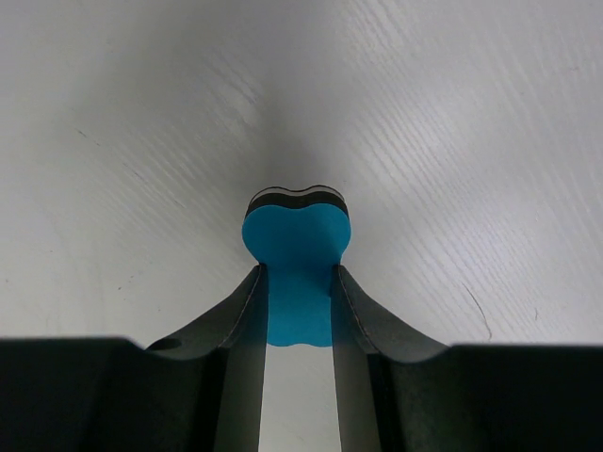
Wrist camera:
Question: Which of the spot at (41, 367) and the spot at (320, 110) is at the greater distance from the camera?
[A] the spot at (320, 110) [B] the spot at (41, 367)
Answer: [A]

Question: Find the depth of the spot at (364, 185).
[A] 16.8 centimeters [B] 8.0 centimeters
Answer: [A]

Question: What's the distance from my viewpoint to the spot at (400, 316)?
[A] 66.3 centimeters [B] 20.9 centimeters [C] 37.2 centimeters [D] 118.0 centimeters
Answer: [B]

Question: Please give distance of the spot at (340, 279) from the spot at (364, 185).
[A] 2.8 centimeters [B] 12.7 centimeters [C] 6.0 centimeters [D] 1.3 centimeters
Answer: [C]

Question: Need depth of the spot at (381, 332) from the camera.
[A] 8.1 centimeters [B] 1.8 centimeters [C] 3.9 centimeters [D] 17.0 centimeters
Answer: [A]

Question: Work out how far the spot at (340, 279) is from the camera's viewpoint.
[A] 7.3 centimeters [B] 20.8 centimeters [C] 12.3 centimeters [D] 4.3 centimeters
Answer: [C]

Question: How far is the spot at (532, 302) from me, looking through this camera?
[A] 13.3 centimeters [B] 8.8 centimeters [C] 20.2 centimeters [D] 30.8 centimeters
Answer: [C]

